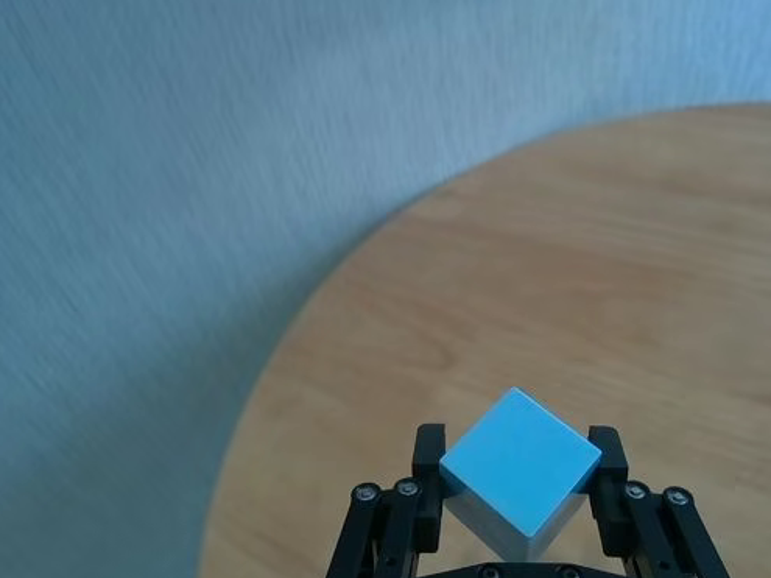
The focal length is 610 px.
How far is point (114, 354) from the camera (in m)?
0.384
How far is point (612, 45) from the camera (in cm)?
48.3
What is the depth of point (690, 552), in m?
0.129
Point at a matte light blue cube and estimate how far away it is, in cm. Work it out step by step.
Position in the image: (519, 469)
Endpoints: (473, 530), (558, 420)
Size in pixels = sqrt((558 - 473)**2 + (530 - 420)**2) = 139 px
Actual size ~ 3.8 cm
Depth = focal length * actual size / size in pixels = 610 * 3.8 / 139 = 16.7 cm
